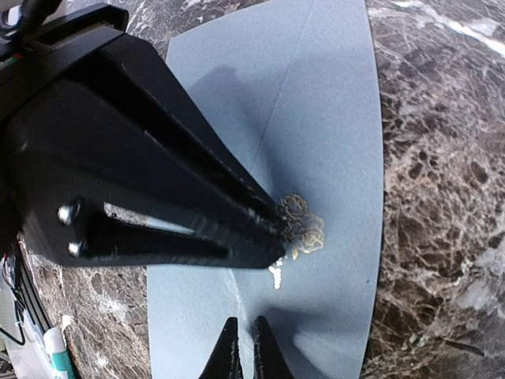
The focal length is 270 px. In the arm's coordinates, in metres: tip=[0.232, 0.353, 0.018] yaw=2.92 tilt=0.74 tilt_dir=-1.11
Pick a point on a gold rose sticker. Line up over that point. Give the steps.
Gold rose sticker: pixel (304, 225)
Spot straight below the gripper: (256, 320)
Gap right in the picture ~ 0.021 m
Gap up in the picture ~ 0.040 m
Picture right, in the arm's axes = (cos(yaw), sin(yaw)) = (cos(2.92), sin(2.92)) = (-0.976, 0.220)
Picture up, in the arm's axes = (-sin(yaw), cos(yaw)) = (-0.220, -0.976)
Move = gap right * picture right + gap up * picture up = 0.021 * (-0.976, 0.220) + 0.040 * (-0.220, -0.976) = (-0.029, -0.034) m
Target = tip + move = (0.232, 0.353) + (-0.029, -0.034) = (0.203, 0.319) m
Length of the move = sqrt((-0.029)**2 + (-0.034)**2) = 0.045 m
Already lined up (within 0.02 m)? 0.045 >= 0.02, so no
